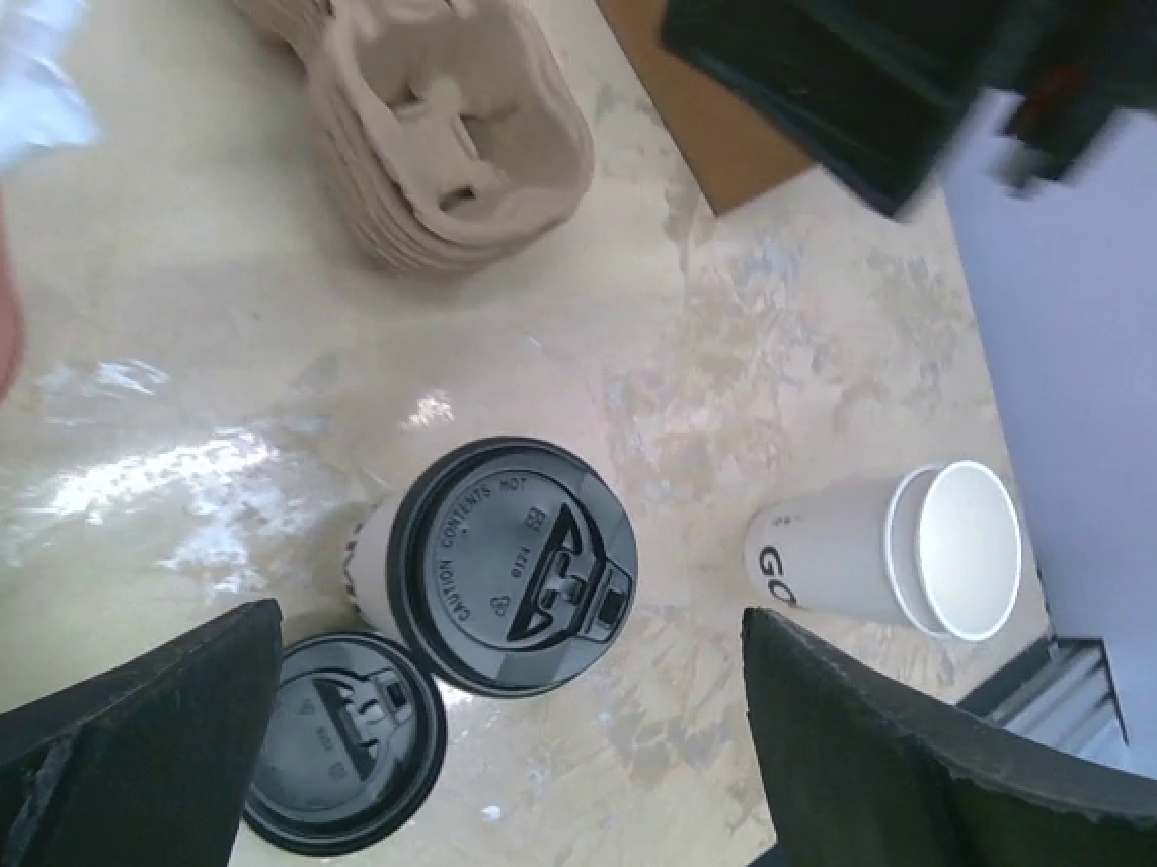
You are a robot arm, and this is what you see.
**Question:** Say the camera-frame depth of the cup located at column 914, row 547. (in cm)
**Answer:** 36.8

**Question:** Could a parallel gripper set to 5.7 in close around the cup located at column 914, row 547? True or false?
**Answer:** True

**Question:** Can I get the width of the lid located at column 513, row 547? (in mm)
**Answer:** 84

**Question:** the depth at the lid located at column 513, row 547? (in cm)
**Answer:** 26.2

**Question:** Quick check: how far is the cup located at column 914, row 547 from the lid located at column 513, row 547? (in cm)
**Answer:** 21.2

